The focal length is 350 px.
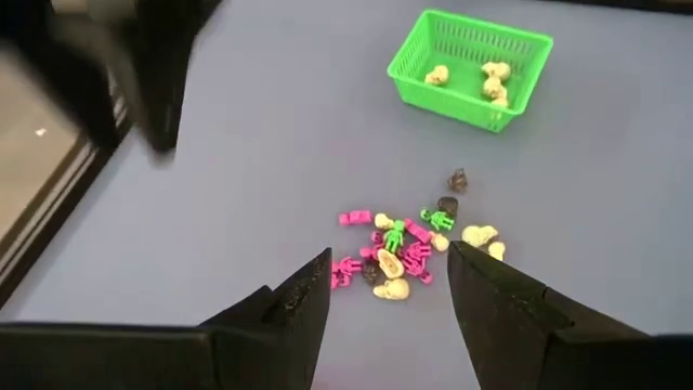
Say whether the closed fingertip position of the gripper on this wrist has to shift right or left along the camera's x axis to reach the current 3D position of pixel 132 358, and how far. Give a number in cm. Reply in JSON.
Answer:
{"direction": "left", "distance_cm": 3.3}

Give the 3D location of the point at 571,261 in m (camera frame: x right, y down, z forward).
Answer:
(0.215, 0.061, 0.337)

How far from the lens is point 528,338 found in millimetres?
65

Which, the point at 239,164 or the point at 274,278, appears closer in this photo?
the point at 274,278

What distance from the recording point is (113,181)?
1.510 ft

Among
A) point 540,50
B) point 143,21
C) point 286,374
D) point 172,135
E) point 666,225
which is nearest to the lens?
point 286,374

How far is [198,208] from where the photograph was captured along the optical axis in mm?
424

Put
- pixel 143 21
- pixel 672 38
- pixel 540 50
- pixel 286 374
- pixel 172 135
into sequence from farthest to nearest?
pixel 672 38 > pixel 540 50 > pixel 172 135 > pixel 143 21 > pixel 286 374

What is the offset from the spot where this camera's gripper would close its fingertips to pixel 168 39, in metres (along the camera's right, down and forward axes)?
(-0.087, -0.087, 0.039)

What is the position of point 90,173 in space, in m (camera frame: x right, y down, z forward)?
(-0.344, -0.033, 0.460)

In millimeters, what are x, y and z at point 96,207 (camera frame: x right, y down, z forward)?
(-325, 11, 447)

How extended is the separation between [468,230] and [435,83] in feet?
0.638

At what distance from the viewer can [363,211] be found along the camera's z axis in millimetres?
378

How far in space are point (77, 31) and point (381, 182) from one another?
0.296 m

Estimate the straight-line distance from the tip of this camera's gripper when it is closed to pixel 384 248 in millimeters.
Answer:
249

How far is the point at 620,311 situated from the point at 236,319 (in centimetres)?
37.5

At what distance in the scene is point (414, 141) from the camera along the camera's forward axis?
0.419 meters

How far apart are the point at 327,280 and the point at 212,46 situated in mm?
559

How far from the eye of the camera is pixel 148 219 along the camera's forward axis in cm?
42.8

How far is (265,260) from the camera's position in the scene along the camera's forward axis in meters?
0.384

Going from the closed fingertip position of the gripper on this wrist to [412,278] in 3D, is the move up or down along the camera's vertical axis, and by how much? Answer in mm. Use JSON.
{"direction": "down", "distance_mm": 62}

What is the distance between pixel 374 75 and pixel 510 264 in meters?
0.291

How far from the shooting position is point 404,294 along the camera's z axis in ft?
1.100

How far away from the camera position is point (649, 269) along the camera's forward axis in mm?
325

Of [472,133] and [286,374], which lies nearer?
[286,374]

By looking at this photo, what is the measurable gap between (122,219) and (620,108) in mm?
608

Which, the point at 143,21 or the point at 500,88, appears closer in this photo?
the point at 143,21
